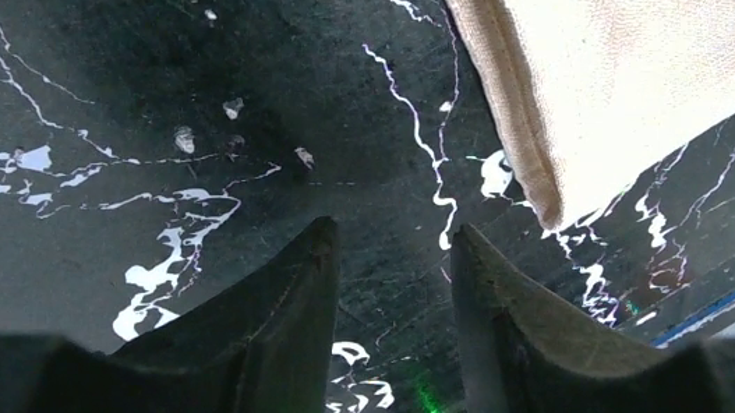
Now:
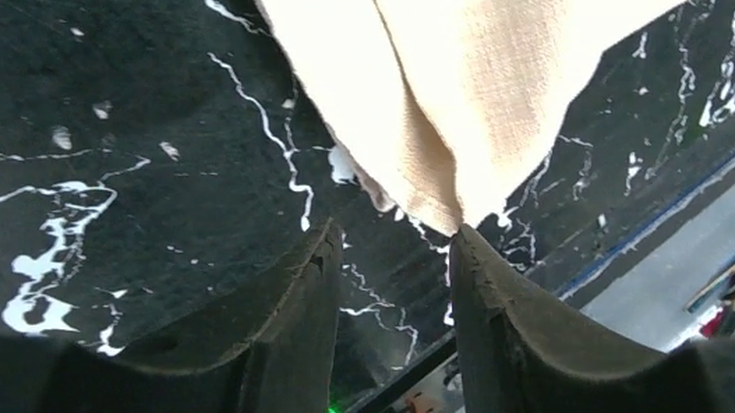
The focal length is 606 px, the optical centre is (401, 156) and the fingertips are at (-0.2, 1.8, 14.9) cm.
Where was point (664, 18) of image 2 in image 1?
out of view
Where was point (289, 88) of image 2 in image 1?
[450, 89]
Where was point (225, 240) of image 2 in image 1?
[353, 255]
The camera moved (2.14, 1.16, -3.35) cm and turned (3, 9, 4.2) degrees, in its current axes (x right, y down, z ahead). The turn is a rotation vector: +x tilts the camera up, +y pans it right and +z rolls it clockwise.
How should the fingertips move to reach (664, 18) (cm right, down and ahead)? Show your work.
In image 1: out of view, so can't triangulate
Depth ≈ 28.1 cm
Right of the camera = (x − centre x) × depth / focal length = (664 − 401) × 28.1 / 606 = 12.2 cm
Down from the camera = (y − centre y) × depth / focal length = (18 − 156) × 28.1 / 606 = -6.4 cm
From the fingertips = (right, down, depth) − fingertips = (12.2, -6.4, 28.1) − (-0.2, 1.8, 14.9) = (12.4, -8.2, 13.2) cm
If I closed now, would that point be between the fingertips? no
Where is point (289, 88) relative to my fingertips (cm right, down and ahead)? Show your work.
In image 1: (450, 89)
Lens distortion: small
Corrected for the turn = (450, 89) rotated by (-3, -9, -4.2) degrees = (351, 121)
Shift in x = 351 − 289 = 62 px
Pixels from centre = 351 − 401 = -50 px
Depth = (focal length × move right − pixels from centre × move ahead) / shift = (606 × 2.14 − (-50) × (-3.35)) / 62 = (1296.84 − 167.5) / 62 = 1129.34 / 62 = 18.2 cm
Right of the camera = (x − centre x) × depth / focal length = (289 − 401) × 18.2 / 606 = -3.4 cm
Down from the camera = (y − centre y) × depth / focal length = (88 − 156) × 18.2 / 606 = -2.0 cm
From the fingertips = (right, down, depth) − fingertips = (-3.4, -2.0, 18.2) − (-0.2, 1.8, 14.9) = (-3.2, -3.8, 3.3) cm
If I closed now, would that point be between the fingertips? no
